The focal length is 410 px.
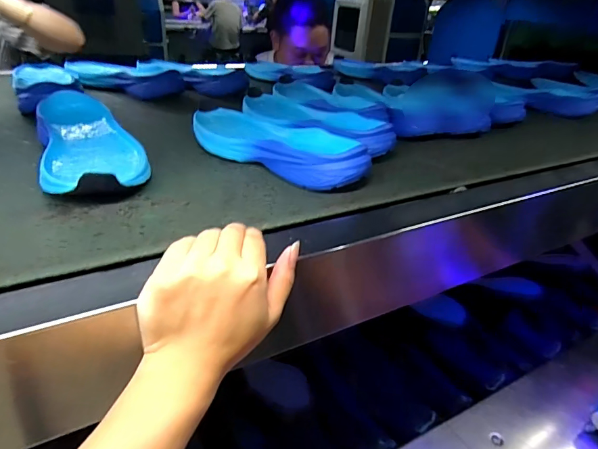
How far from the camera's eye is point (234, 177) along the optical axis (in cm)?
44.9

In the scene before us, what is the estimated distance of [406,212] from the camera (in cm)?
40.1

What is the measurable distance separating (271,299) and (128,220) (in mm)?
154

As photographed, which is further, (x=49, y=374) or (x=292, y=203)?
(x=49, y=374)

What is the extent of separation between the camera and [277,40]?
1380mm

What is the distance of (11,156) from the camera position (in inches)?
17.95

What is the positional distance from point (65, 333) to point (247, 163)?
51.0cm

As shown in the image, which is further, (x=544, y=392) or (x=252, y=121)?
(x=544, y=392)

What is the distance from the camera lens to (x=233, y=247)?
28.4 cm

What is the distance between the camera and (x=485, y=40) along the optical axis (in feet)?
5.21

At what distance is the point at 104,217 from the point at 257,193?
143 mm

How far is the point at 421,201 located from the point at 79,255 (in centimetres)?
31.5

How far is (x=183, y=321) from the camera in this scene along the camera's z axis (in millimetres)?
256

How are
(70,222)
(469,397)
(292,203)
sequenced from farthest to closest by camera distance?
(469,397) > (292,203) > (70,222)

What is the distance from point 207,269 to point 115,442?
0.10m

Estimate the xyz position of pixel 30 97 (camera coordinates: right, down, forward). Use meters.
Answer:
(-0.376, -0.177, 0.577)

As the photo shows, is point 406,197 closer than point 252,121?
Yes

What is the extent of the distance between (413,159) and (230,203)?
0.27m

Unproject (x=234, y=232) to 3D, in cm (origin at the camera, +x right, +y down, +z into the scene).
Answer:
(-4.7, 0.6, 30.0)

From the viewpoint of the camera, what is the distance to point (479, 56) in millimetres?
1618

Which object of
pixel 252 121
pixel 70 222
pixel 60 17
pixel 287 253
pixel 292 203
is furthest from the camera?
pixel 60 17

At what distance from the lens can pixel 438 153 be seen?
1.870ft

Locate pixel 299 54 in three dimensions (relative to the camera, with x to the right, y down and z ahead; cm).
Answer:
(0.1, -54.3, 131.6)
